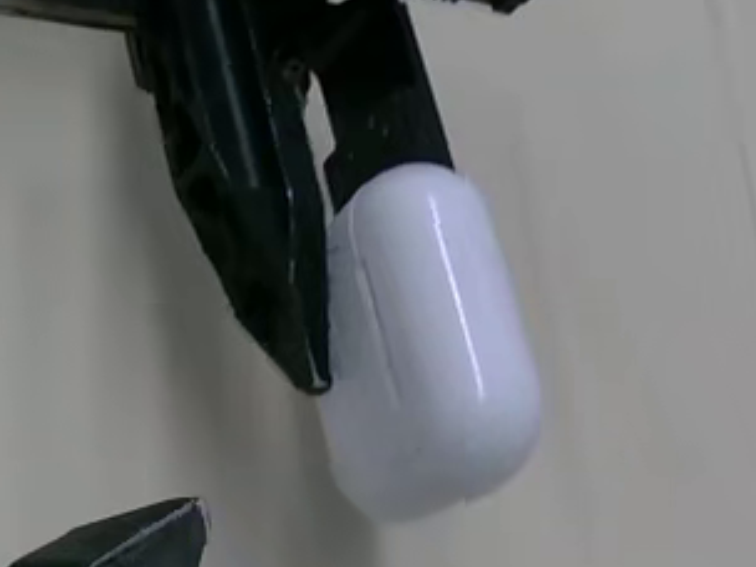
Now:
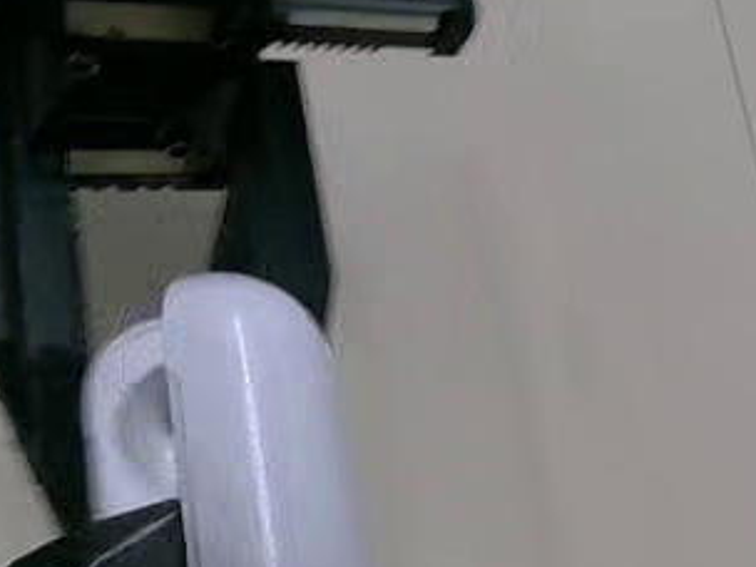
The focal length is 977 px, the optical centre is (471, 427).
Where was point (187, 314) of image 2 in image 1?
moved
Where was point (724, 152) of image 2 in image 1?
[707, 103]
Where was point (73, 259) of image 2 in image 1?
moved
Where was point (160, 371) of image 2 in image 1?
moved
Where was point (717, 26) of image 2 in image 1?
out of view
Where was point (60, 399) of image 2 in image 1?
moved
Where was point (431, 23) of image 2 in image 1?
moved
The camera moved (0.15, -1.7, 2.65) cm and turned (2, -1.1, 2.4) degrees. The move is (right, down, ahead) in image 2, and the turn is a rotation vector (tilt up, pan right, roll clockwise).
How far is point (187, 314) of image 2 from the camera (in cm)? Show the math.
Match in image 1: it moved, so can't triangulate
Depth ~ 10.3 cm
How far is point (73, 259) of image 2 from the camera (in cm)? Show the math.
Match in image 1: it moved, so can't triangulate
Depth ~ 13.4 cm
